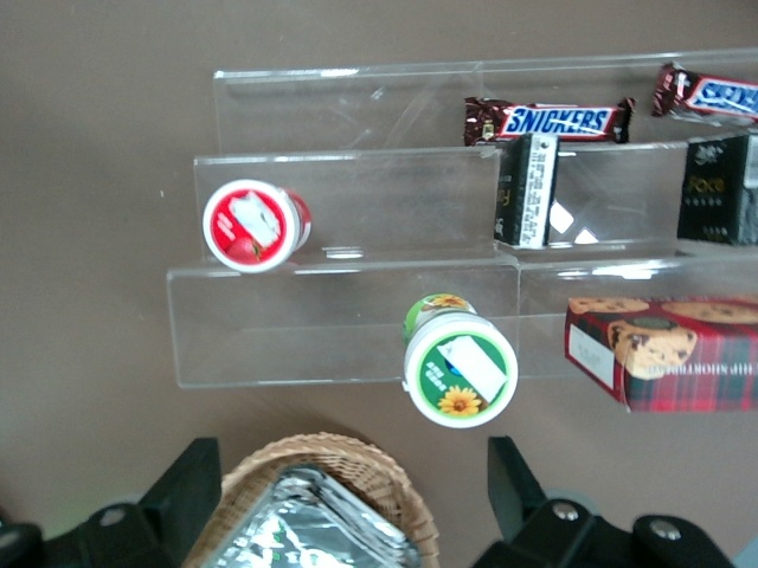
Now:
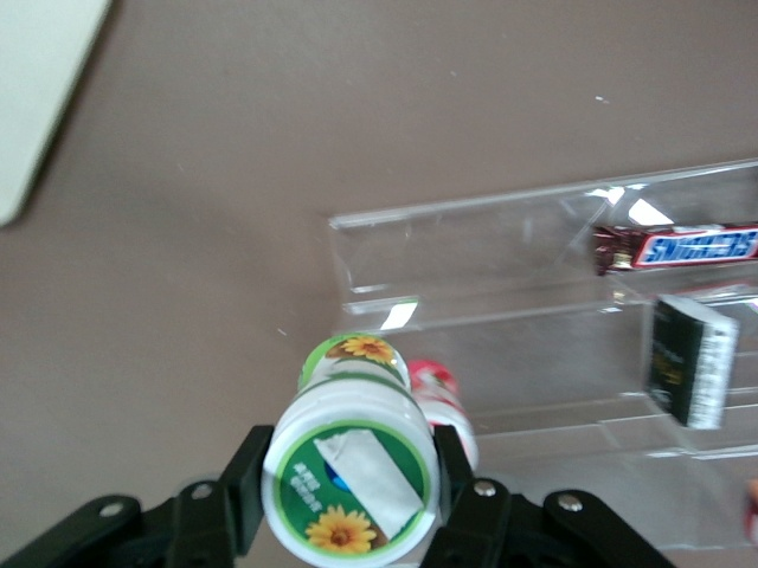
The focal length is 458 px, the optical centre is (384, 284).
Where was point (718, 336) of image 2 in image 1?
[543, 149]
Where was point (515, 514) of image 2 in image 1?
on the gripper
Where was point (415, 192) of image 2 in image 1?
[302, 57]
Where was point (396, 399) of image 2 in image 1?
moved
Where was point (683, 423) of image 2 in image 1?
[516, 242]
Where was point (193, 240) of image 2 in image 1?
[74, 81]
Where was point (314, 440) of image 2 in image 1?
moved
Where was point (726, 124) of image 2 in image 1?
[592, 28]
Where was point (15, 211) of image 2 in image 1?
out of view
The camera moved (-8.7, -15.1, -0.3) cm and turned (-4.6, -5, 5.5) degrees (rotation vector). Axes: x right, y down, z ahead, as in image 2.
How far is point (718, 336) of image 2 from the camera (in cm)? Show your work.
Match in image 1: (543, 149)
Lens distortion: small
Without the rotation = (543, 149) rotated by (4.6, 5, -5.5) degrees = (578, 85)
Disparity in y = 85 - 336 = -251 px
Pixels from centre = 85 - 284 = -199 px
Depth = (focal length × move down - pixels from centre × move ahead) / disparity = (458 × (-15.1) - (-199) × (-0.3)) / (-251) = (-6915.8 - 59.7) / (-251) = -6975.5 / (-251) = 27.8 cm
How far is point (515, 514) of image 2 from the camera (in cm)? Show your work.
Match in image 1: it moves with the camera, so can't triangulate
Depth by eye ≈ 10.3 cm
